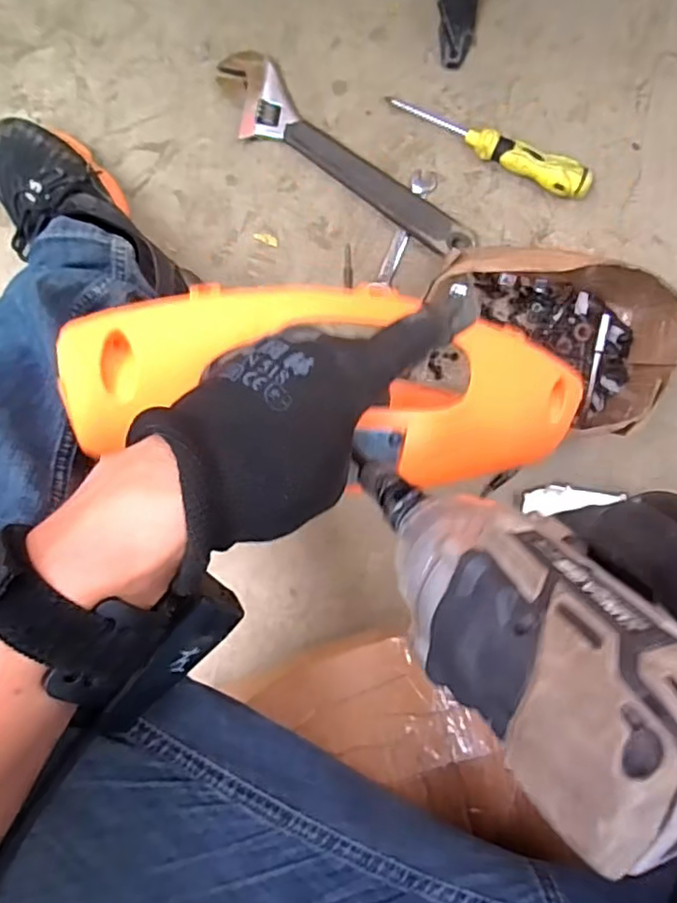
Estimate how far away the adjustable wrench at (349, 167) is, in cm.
58.7
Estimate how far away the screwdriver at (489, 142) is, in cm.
56.8
